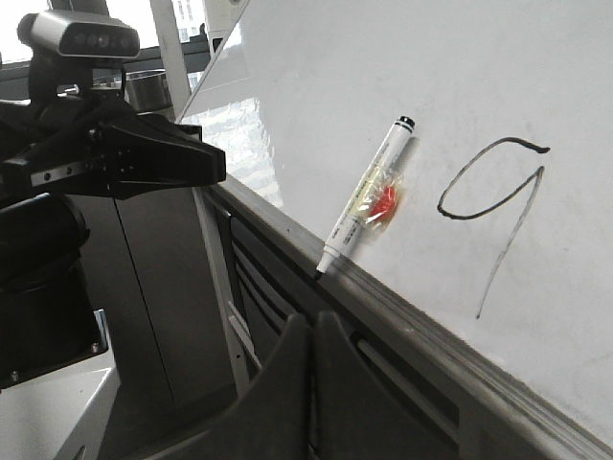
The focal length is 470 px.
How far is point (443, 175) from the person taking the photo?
0.325 metres

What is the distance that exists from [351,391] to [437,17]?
0.394 m

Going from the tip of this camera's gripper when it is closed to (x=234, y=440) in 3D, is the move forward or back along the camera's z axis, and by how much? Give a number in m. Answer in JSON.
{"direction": "back", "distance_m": 0.053}

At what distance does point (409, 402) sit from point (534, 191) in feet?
0.514

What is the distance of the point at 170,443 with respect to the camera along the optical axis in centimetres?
130.8

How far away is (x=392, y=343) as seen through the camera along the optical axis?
30.3cm

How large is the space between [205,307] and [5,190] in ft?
3.230

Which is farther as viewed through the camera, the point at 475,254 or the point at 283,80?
the point at 283,80

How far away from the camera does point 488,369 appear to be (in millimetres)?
241

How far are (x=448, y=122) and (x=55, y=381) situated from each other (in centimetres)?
41.6

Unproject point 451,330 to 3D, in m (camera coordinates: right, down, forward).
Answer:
(0.081, 0.063, 0.269)

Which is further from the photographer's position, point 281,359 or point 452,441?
point 452,441

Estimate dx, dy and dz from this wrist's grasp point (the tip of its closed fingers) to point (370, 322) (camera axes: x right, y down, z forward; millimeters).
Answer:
(41, 39, 206)

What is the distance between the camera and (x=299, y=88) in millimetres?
555

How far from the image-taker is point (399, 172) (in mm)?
362

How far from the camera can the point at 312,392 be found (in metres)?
0.091

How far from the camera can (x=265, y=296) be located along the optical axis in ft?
2.295

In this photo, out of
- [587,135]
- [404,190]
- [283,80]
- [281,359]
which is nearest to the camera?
[281,359]

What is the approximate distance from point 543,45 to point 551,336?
188 millimetres

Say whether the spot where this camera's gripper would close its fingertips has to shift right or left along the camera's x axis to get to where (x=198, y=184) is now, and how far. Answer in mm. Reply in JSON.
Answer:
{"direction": "left", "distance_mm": 75}

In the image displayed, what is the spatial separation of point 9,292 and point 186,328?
861 mm

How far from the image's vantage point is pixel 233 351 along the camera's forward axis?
1229 millimetres

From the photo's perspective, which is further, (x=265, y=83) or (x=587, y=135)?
(x=265, y=83)

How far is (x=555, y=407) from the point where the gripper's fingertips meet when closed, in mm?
159

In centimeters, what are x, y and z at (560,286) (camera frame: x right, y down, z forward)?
(12.5, 3.3, 23.6)

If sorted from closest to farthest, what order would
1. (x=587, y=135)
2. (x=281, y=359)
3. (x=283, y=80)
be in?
(x=281, y=359) → (x=587, y=135) → (x=283, y=80)

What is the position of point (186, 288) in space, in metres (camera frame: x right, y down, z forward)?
(-0.318, 0.176, 1.204)
